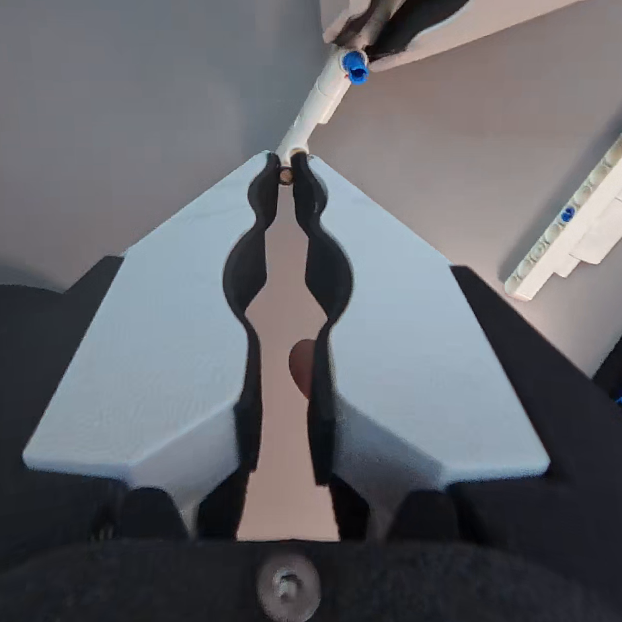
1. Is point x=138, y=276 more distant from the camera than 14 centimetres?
no
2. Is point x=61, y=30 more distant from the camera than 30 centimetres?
no
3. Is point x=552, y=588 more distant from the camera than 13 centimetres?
no
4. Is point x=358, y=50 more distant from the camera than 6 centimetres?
yes
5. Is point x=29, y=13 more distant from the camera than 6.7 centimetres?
yes
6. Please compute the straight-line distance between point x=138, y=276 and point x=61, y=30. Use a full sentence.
distance from point x=138, y=276 to point x=61, y=30 is roughly 91 millimetres
